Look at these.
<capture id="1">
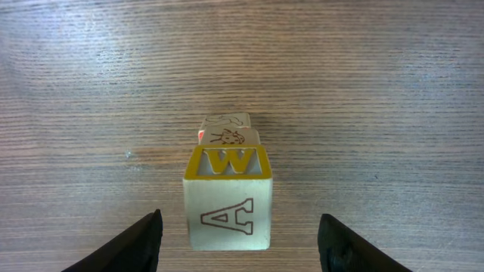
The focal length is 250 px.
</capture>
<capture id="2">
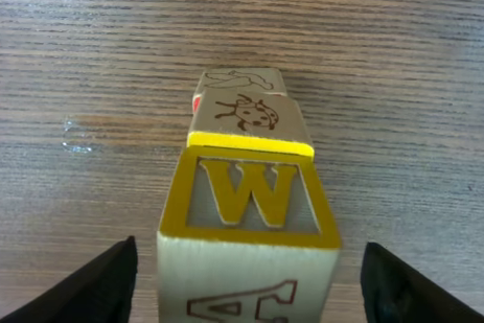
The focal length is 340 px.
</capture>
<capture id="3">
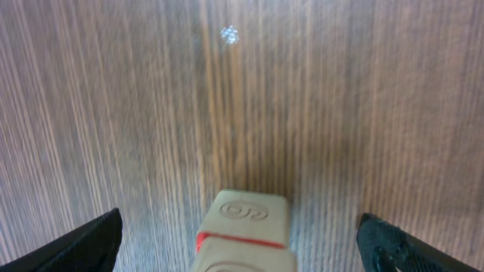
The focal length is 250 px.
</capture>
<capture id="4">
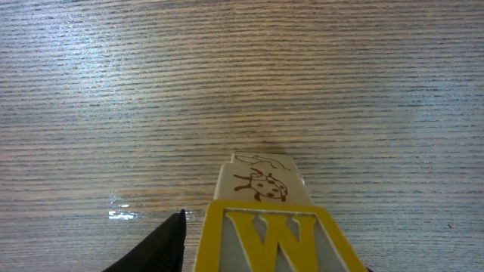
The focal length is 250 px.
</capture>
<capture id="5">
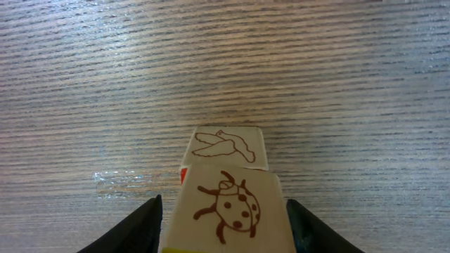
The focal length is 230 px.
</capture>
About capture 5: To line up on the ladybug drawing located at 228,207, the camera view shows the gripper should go up.
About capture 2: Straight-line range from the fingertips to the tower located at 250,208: 3.7 cm.
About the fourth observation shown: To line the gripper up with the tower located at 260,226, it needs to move 0.6 cm right.
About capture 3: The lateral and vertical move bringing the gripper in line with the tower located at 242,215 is 0.1 cm right and 0.7 cm up.
